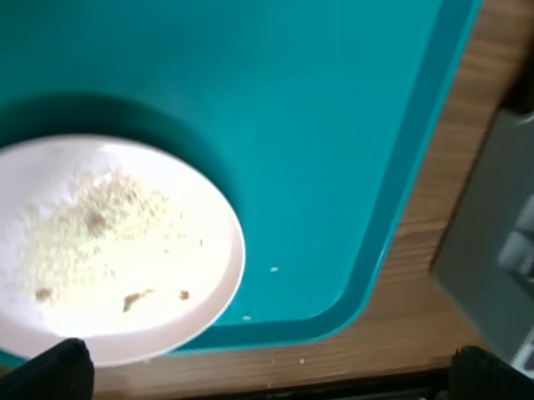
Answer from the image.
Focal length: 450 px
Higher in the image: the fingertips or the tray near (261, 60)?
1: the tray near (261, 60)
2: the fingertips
1
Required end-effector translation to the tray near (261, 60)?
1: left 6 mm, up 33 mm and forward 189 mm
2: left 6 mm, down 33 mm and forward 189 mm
1
